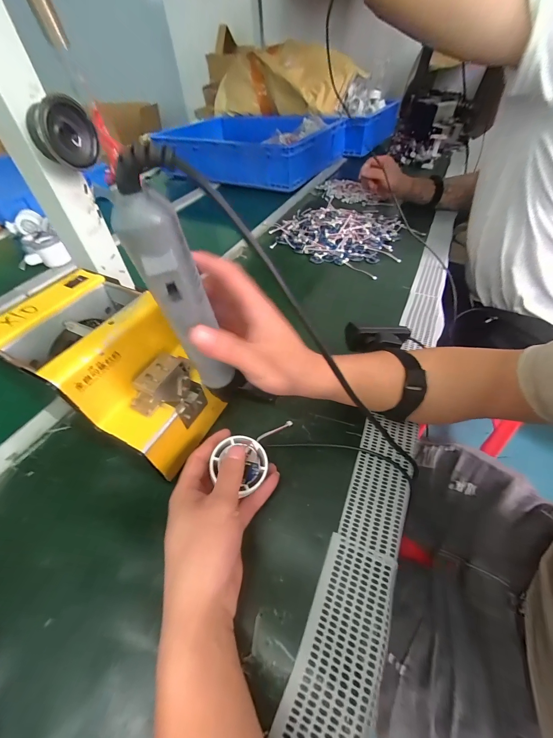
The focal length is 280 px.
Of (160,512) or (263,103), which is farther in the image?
(263,103)

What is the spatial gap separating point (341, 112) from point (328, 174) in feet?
0.873

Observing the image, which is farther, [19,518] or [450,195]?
[450,195]

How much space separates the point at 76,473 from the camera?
0.312 m

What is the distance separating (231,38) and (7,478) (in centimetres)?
242.3

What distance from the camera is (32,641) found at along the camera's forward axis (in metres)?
0.227

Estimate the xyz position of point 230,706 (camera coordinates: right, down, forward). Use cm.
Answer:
(-2.6, 19.0, 16.0)

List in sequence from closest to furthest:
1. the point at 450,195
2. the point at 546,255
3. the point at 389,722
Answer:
the point at 389,722
the point at 546,255
the point at 450,195

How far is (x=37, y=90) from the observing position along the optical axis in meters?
0.252

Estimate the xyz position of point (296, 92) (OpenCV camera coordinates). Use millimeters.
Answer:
(74, -1027, 1052)

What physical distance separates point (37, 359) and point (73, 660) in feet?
0.822

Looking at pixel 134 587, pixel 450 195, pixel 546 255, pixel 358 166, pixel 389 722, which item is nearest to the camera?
pixel 134 587

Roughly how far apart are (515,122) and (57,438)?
0.808m

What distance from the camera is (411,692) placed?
0.308m

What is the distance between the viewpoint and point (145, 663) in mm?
215

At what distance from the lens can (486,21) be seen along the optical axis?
42.9 cm

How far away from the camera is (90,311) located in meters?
0.300

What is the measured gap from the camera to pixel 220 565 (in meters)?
0.191

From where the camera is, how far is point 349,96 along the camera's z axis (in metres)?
1.047

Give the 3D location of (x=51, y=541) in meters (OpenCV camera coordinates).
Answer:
(-0.216, 0.166, 0.272)

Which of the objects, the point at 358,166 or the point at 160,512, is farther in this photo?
the point at 358,166

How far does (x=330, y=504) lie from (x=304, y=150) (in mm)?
971

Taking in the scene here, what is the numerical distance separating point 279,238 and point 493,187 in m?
0.445
